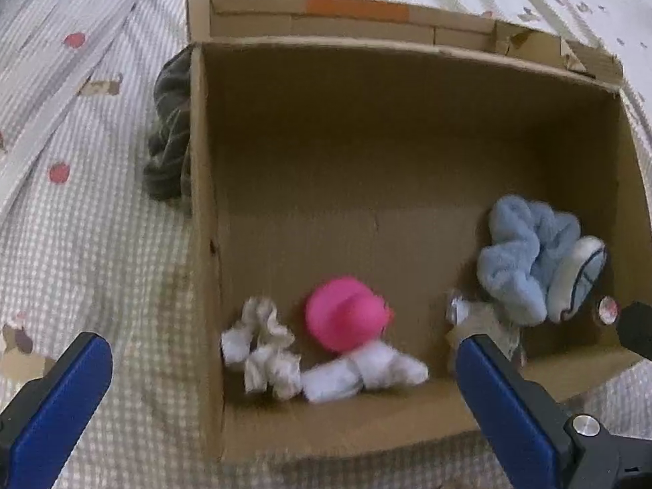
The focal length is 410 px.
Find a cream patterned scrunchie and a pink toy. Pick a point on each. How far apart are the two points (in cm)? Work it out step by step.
Cream patterned scrunchie: at (265, 352), depth ≈ 21.9 cm
Pink toy: at (345, 311), depth ≈ 22.8 cm
Offset in the image plane ≈ 5.0 cm
Depth offset = 22.8 − 21.9 = 0.9 cm
Distance = √(offset in the image plane² + depth offset²) = √(5.0² + 0.9²) = 5.1 cm
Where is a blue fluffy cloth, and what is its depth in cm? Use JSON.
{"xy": [523, 258], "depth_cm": 24.5}
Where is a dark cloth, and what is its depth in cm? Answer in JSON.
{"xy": [171, 134], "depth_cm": 28.8}
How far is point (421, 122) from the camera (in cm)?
27.0
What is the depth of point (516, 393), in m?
0.07
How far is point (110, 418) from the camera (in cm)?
20.6
